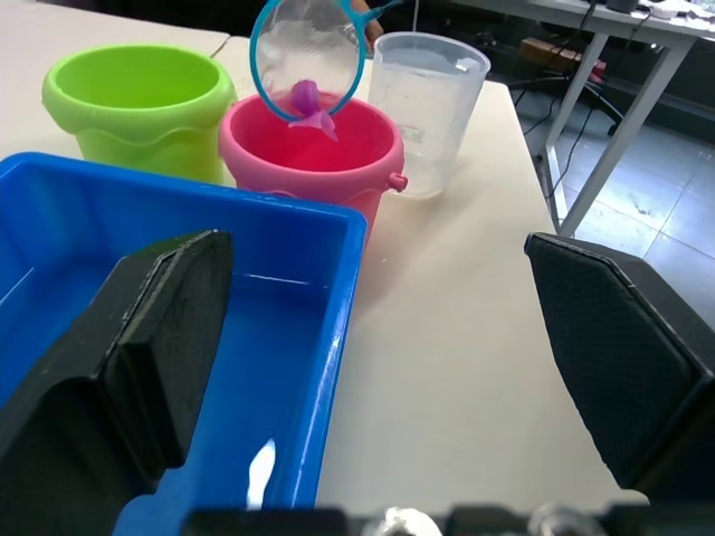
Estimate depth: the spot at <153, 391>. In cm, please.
6.2
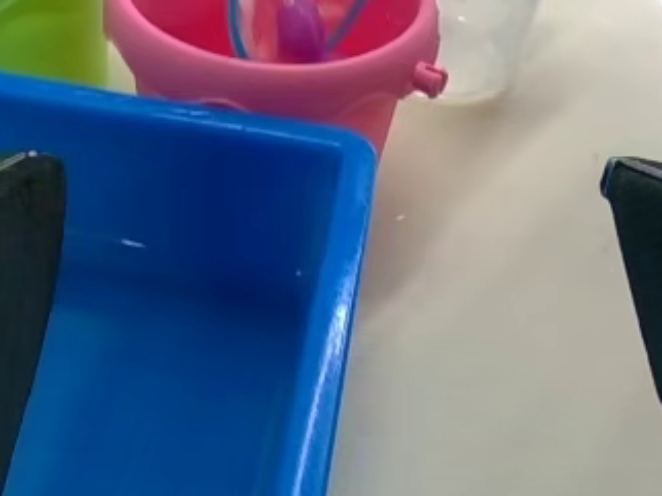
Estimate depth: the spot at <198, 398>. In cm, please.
24.2
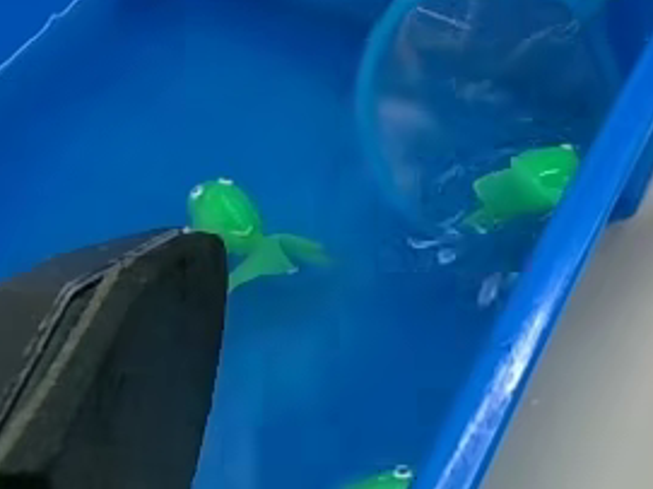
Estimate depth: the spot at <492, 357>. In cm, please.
17.0
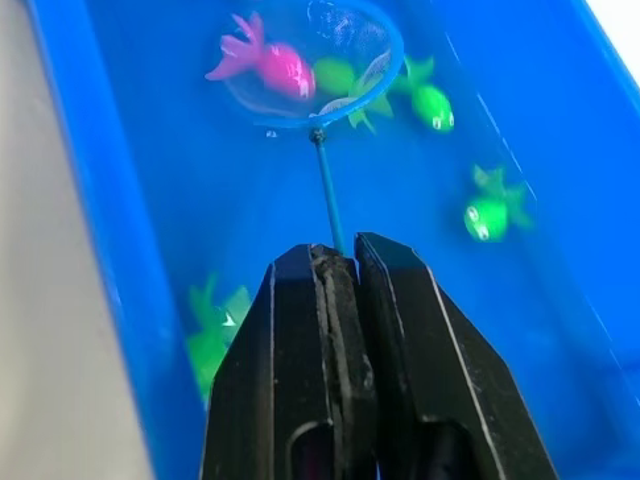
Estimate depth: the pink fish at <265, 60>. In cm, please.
18.4
